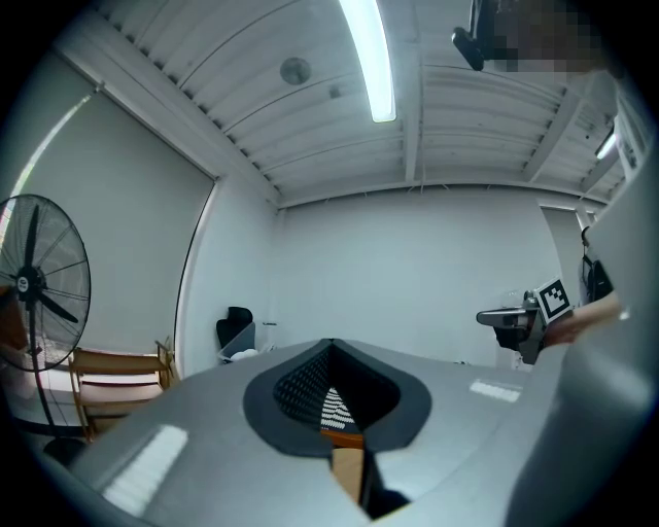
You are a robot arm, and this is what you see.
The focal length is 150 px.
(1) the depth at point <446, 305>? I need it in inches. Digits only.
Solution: 53.5
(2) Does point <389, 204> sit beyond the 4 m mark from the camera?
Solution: No
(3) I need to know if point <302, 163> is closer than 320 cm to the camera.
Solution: Yes
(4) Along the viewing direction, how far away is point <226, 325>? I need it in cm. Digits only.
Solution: 132.8
